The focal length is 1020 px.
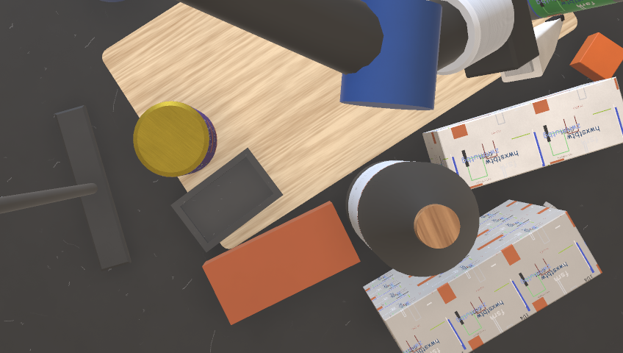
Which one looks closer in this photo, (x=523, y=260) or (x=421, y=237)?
(x=421, y=237)

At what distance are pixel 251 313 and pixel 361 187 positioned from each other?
0.578 ft

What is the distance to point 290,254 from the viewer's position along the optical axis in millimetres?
967

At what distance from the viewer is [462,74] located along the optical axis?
101.3cm

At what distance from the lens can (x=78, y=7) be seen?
100.0 cm

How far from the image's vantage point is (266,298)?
3.172ft

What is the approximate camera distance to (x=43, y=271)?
3.296ft

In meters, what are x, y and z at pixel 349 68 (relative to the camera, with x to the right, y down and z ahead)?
(0.024, -0.068, 0.645)

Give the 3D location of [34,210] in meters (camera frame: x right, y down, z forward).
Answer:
(-0.273, 0.034, 1.003)

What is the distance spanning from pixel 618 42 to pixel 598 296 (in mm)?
254

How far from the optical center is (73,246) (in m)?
1.00

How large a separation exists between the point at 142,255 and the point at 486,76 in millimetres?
384

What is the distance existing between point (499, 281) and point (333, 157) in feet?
0.84

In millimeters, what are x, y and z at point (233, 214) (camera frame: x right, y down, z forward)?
(-76, 37, 1006)

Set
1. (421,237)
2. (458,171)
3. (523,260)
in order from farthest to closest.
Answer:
(458,171)
(523,260)
(421,237)

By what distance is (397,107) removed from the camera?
2.233 ft

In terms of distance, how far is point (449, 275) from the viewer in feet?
2.73

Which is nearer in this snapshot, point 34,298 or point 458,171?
point 458,171

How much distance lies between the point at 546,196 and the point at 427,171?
292 mm

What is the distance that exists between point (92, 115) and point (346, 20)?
0.45m

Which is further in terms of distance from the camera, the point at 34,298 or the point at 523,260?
the point at 34,298

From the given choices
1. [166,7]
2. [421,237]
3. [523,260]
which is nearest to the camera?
[421,237]

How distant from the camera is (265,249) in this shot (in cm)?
96.6
